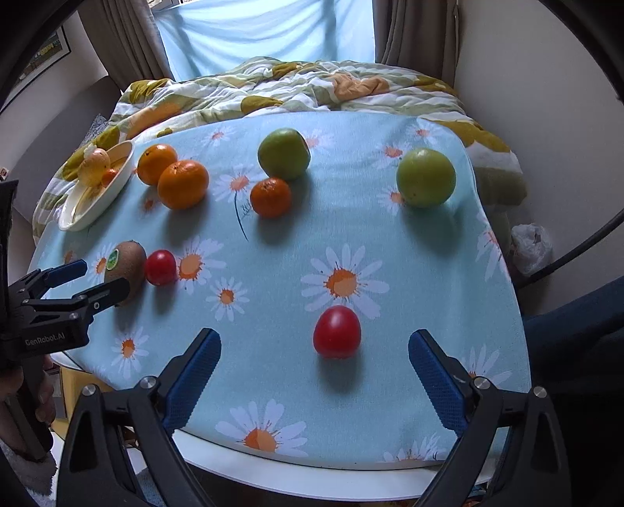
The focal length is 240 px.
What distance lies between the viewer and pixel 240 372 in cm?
15.3

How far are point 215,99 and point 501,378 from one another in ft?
3.531

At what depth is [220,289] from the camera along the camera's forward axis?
0.605 ft

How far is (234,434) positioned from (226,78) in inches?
46.88

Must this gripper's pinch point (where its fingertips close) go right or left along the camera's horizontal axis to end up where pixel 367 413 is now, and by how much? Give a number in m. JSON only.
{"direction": "right", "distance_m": 0.034}

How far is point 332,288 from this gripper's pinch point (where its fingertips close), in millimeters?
53

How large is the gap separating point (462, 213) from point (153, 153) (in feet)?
1.122

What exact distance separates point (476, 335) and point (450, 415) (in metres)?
0.085

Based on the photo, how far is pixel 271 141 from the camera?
7.57 inches

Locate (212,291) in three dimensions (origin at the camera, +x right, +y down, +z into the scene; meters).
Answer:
(-0.082, 0.020, 0.184)

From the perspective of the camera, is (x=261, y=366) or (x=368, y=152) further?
(x=368, y=152)

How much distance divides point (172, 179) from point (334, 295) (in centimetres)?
18.8

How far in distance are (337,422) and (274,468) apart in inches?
2.26

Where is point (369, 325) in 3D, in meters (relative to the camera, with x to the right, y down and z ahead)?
(0.039, 0.041, 0.161)

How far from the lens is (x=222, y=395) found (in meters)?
0.144

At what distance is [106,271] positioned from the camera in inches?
6.45

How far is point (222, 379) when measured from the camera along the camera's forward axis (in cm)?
15.0

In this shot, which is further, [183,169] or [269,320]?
[183,169]

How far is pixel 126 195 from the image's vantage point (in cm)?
26.7

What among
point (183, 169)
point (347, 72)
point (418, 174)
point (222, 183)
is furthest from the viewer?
point (347, 72)

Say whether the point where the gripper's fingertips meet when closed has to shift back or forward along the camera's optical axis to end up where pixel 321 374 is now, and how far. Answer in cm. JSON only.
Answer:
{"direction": "forward", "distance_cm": 1.9}

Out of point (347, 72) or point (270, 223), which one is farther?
point (347, 72)

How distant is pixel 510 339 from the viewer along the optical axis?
9.8 centimetres

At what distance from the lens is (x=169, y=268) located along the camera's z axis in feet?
0.589

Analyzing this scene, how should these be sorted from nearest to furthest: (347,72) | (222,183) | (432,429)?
1. (432,429)
2. (222,183)
3. (347,72)

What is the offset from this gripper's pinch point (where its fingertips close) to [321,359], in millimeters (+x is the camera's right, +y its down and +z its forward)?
(5, 26, 24)

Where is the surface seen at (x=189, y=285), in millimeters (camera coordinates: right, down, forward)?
(-107, 16, 189)
